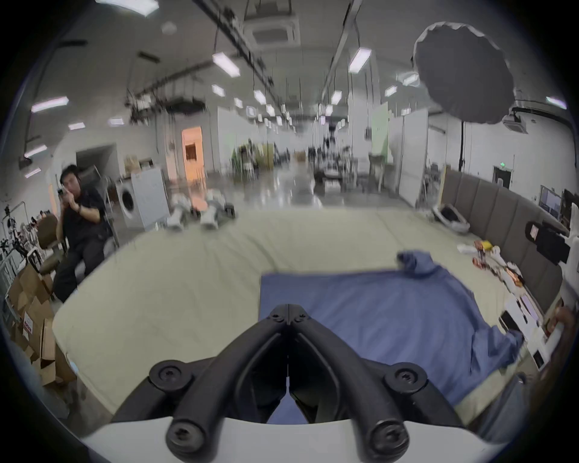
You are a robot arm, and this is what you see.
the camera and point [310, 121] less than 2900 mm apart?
No
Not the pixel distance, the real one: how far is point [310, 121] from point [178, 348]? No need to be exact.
About 7936 mm.
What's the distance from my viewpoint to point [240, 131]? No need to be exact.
Point [240, 131] sits about 6268 mm away.
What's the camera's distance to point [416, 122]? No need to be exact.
It's 2052 mm away.
